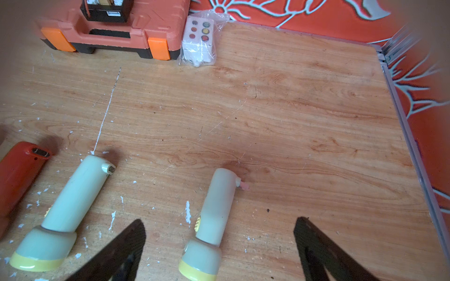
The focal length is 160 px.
Q1. 0.2 meters forward along the gripper axis — would that still leave it short of the bagged button box near [199, 41]?
Options: No | Yes
A1. Yes

Q2. 0.4 meters forward along the gripper axis — would that still leave it short of the orange tool case near [117, 31]?
Options: Yes | No
A2. No

Q3. 0.03 meters forward along the gripper axis — would that still leave it short of the pale green flashlight near [73, 206]?
Options: Yes | No
A3. Yes

Q4. Is the orange tool case near [117, 31] positioned to the left or right of the gripper in this frame?
Options: left | right
A4. left

Q5. lateral offset of the bagged button box near [199, 41] from the gripper fingers?
Options: left by 0.04 meters | right by 0.04 meters
A5. left by 0.04 meters

Q6. How much lateral travel brings the tool tip in line with the pale green flashlight near [73, 206]?
Options: right by 0.18 meters | left by 0.18 meters
A6. left by 0.18 meters

